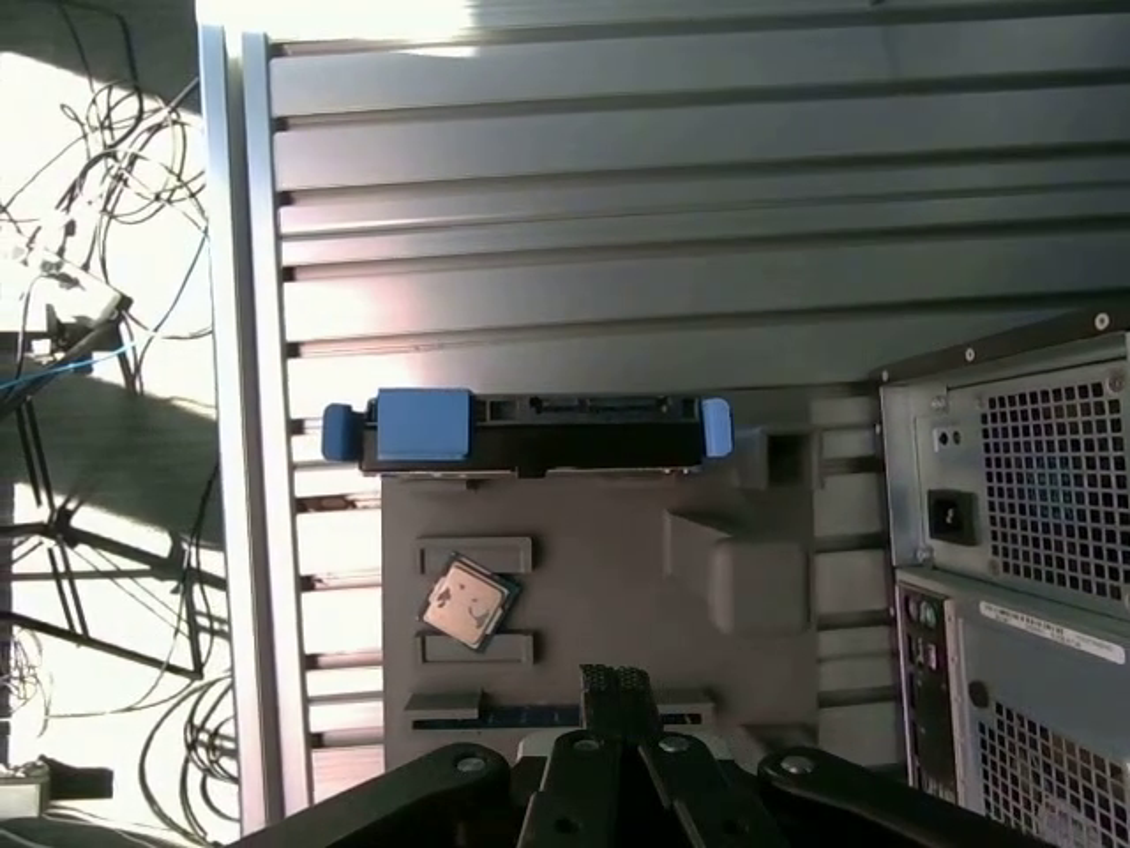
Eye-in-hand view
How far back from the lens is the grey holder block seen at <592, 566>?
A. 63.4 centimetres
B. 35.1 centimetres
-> B
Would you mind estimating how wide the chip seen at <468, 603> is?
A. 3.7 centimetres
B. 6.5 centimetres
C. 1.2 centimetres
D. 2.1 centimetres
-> A
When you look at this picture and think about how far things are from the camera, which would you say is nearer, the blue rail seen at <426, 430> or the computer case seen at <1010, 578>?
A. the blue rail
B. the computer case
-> A
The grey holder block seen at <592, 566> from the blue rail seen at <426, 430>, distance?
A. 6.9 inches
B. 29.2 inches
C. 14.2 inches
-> A
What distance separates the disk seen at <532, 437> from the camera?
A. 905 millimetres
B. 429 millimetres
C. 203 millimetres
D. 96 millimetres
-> C
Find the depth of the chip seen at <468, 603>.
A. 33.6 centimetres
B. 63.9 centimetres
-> A
